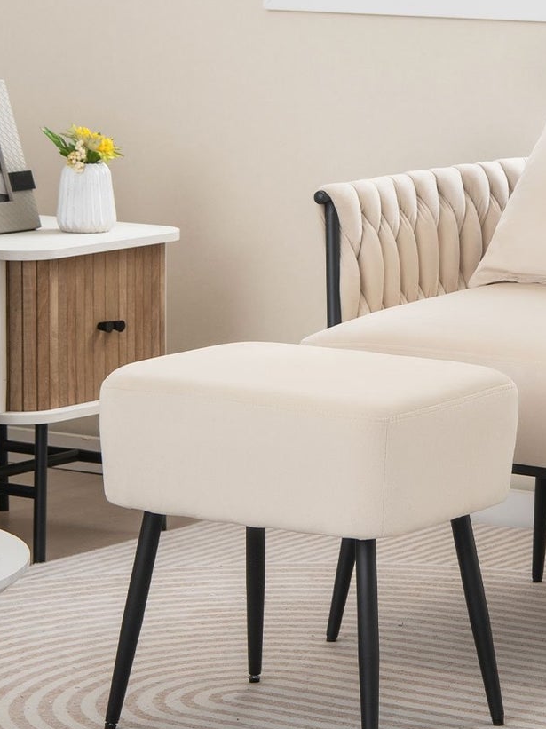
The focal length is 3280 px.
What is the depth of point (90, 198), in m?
6.348
